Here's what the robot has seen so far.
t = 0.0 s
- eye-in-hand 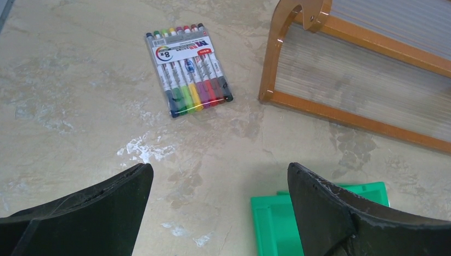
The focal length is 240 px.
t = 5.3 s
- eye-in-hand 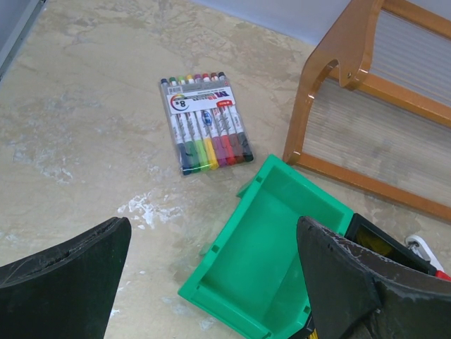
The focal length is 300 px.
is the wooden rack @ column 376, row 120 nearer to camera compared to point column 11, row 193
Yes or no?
no
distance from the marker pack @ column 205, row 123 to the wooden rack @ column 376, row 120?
around 29 cm
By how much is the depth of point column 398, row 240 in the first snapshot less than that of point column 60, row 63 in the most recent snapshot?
36 cm
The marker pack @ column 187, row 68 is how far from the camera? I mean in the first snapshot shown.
around 37 cm
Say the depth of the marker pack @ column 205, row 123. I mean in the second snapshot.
around 41 cm
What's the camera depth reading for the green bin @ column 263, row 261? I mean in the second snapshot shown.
around 39 cm
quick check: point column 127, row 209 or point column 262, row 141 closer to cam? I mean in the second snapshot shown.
point column 127, row 209
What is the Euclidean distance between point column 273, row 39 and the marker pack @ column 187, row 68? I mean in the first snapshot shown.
around 15 cm
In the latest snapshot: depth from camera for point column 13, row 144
around 36 cm
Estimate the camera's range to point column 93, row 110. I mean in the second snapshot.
around 40 cm
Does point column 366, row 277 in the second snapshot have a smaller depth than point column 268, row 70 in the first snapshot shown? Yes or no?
yes
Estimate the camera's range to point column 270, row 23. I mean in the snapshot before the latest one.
around 43 cm
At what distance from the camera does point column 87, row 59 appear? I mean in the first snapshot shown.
around 35 cm
